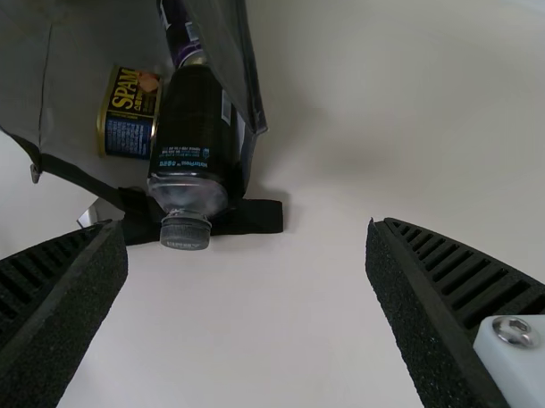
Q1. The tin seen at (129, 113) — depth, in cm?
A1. 31.3

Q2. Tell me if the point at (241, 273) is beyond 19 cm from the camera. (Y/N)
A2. Y

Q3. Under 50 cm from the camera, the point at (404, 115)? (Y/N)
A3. Y

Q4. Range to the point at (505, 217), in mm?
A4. 266

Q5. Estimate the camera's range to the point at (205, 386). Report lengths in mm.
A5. 286

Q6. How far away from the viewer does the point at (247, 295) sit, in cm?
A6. 30.1

